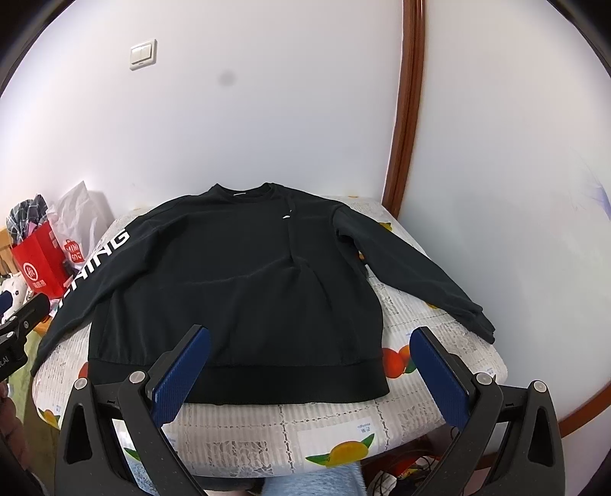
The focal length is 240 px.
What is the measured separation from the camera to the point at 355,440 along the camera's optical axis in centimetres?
21.8

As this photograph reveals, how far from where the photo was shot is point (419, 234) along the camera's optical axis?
2.272 feet

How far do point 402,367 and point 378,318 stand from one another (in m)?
0.09

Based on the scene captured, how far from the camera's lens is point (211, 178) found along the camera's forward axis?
663 millimetres

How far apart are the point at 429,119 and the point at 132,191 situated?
0.98 metres

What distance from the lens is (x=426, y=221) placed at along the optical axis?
2.141 ft

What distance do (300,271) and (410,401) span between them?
301 mm

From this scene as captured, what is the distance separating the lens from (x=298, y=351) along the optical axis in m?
0.32

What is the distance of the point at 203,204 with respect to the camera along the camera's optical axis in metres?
0.63

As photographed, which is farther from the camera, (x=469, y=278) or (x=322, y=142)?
(x=322, y=142)

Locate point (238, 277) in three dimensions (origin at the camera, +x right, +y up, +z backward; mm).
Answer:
(-136, -34, -440)

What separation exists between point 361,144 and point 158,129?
64.1 centimetres

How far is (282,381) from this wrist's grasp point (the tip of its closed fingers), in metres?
0.20

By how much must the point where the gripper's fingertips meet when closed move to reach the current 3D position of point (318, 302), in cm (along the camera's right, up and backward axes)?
(1.4, -3.6, -26.8)

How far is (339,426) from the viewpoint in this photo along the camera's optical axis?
0.764ft

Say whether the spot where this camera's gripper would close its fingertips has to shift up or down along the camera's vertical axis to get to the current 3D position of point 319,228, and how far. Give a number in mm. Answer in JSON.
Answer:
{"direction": "up", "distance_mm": 113}

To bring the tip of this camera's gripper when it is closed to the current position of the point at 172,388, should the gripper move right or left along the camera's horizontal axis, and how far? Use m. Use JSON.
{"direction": "left", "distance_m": 0.051}

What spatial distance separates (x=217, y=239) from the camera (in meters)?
0.54

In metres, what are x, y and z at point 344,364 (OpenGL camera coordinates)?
(0.048, -0.145, -0.303)

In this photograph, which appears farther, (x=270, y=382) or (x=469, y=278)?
(x=469, y=278)

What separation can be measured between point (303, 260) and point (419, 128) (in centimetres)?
57.2

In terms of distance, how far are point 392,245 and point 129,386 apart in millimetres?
531

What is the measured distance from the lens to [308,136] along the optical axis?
2.119 feet

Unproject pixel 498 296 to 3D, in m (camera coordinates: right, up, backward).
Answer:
(0.425, -0.082, -0.404)

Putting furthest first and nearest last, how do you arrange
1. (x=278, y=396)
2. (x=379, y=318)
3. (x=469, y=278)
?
1. (x=469, y=278)
2. (x=379, y=318)
3. (x=278, y=396)

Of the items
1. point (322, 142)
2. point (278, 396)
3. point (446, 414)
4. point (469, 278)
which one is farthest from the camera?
point (322, 142)

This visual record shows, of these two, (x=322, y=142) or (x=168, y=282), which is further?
(x=322, y=142)
